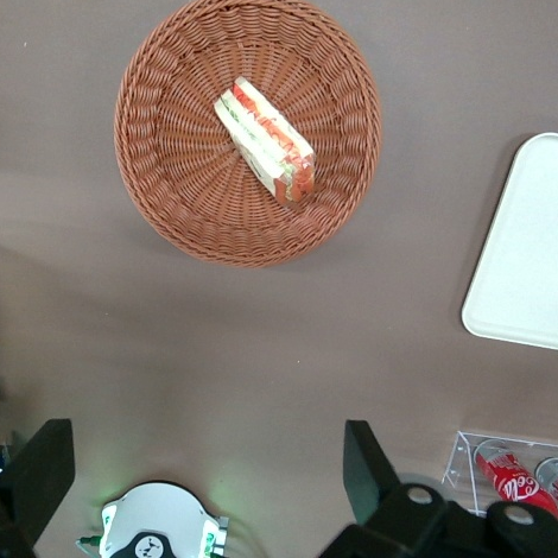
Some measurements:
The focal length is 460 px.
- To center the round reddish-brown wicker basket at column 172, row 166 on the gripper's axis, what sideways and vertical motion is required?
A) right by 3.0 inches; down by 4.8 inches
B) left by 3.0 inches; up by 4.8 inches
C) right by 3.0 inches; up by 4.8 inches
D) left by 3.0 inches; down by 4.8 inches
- B
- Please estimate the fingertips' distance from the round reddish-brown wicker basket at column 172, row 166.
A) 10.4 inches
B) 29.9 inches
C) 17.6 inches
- C
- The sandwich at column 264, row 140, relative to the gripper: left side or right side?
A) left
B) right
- B
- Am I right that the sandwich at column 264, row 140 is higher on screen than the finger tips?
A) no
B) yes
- B
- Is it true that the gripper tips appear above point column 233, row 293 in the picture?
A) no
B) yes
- A
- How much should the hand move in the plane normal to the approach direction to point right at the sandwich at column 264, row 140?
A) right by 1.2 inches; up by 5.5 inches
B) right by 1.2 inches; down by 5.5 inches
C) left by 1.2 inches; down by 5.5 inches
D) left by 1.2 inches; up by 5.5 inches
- A
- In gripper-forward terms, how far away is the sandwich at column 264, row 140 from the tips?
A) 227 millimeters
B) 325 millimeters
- B
